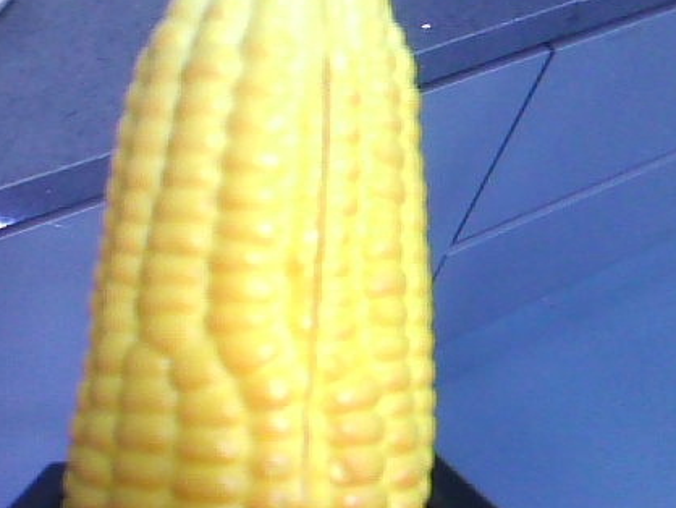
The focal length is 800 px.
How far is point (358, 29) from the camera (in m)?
0.10
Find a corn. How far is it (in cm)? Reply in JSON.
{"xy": [249, 453], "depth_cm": 8.4}
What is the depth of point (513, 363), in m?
1.60
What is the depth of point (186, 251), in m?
0.09
